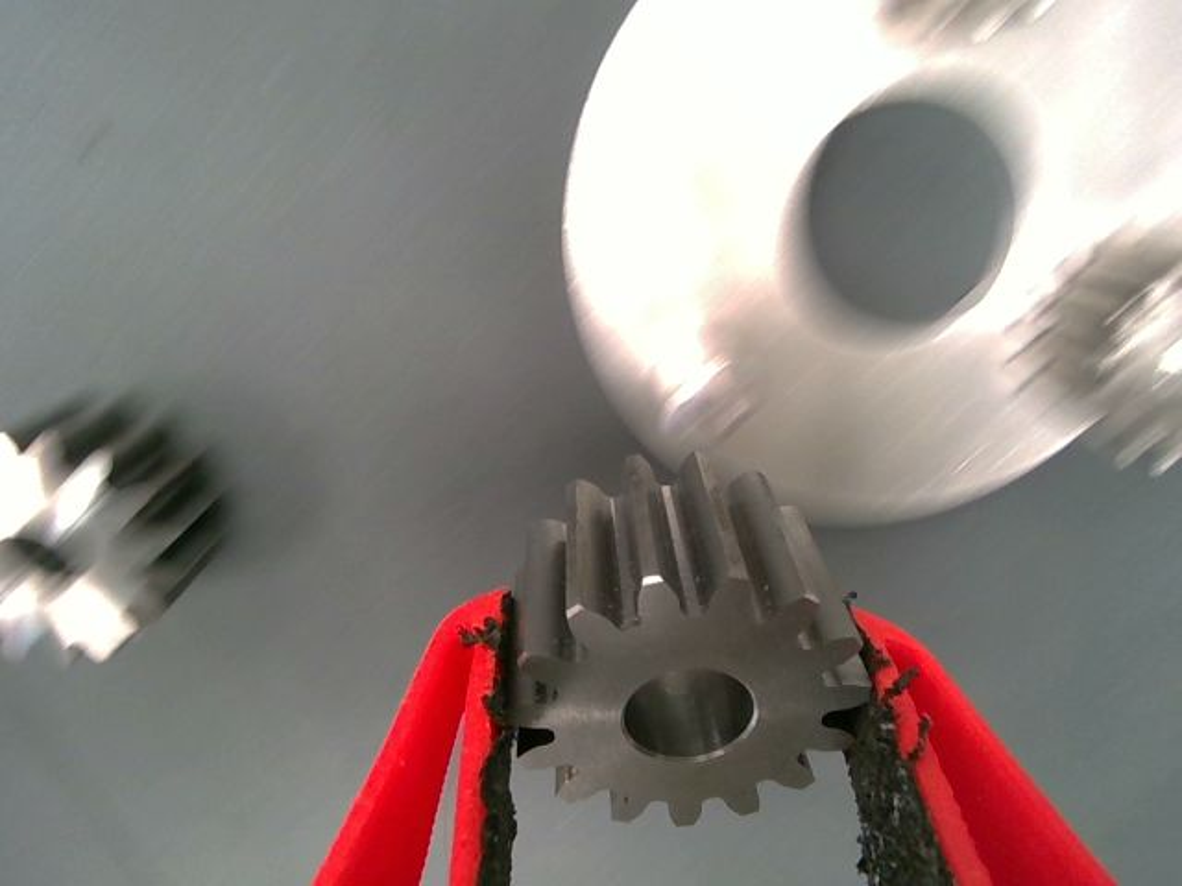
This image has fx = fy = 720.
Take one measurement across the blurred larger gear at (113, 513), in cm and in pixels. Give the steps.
Physical size ≈ 5.5 cm
Edges: (113, 401), (113, 652)
Size in pixels = 652 - 401 = 251 px
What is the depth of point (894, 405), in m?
0.165
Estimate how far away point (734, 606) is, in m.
0.075
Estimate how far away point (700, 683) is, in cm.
9.0
